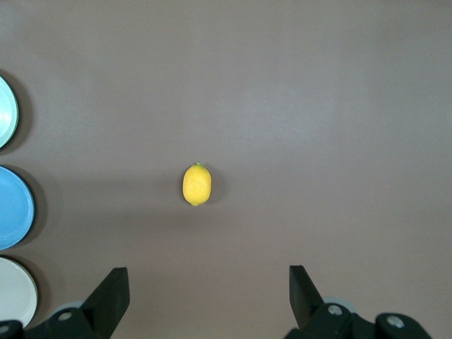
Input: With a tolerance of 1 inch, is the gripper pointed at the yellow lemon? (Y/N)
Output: N.
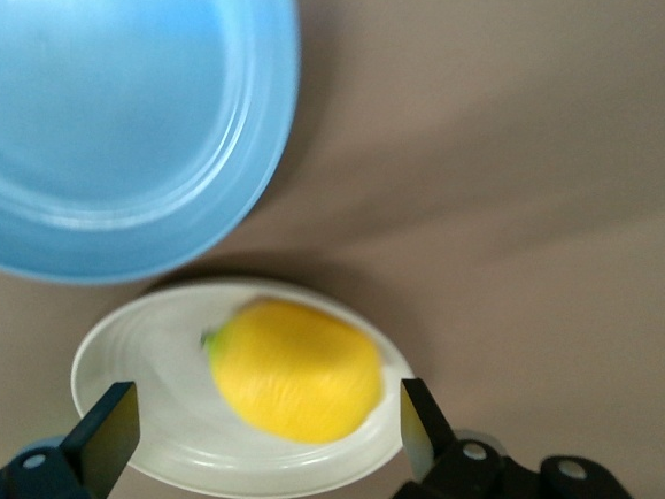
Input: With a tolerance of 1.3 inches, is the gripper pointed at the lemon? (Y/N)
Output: Y.
